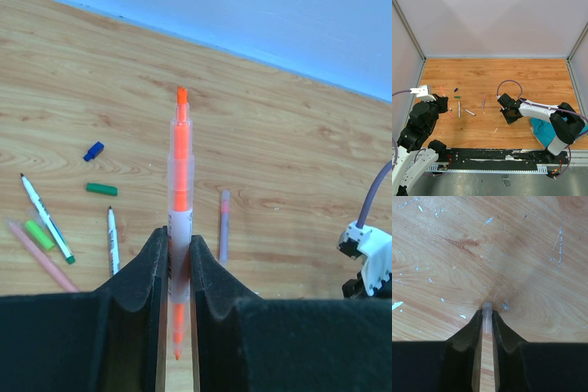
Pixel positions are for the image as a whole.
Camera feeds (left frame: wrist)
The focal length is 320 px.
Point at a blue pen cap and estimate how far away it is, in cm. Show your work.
Position in the image: (93, 152)
Endpoints: (85, 160), (101, 144)
Size in the image = √((101 − 85)² + (160 − 144)²) = 23 px
Actual size ≈ 3.4 cm
Distance = focal length × actual size / size in the image = 320 × 3.4 / 23 = 47.3 cm
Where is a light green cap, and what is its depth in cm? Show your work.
Position in the image: (39, 234)
Endpoints: (26, 221), (50, 249)
Size in the image = √((50 − 26)² + (249 − 221)²) = 37 px
Actual size ≈ 4.5 cm
Distance = focal length × actual size / size in the image = 320 × 4.5 / 37 = 38.9 cm
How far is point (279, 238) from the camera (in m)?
0.511
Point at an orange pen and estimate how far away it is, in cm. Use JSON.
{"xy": [179, 188], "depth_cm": 11.8}
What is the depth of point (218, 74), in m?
0.632
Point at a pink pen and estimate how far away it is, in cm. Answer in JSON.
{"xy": [42, 257], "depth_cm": 37.0}
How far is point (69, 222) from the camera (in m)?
0.407
